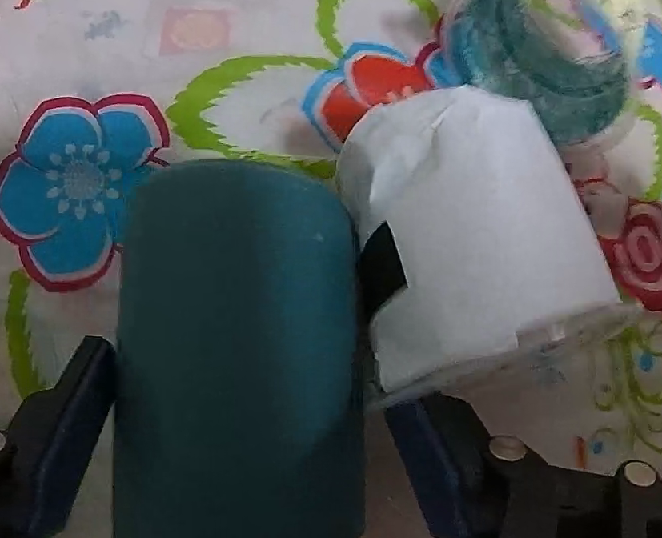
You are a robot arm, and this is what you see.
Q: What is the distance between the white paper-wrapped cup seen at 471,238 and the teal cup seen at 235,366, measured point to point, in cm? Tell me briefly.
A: roughly 5.5 cm
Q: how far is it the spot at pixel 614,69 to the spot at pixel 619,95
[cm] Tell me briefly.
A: approx 2.9 cm
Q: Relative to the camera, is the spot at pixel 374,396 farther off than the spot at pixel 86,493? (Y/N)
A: N
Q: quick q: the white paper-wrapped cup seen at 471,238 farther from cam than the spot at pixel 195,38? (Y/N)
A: N
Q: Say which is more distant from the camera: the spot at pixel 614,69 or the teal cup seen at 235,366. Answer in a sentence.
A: I think the spot at pixel 614,69.
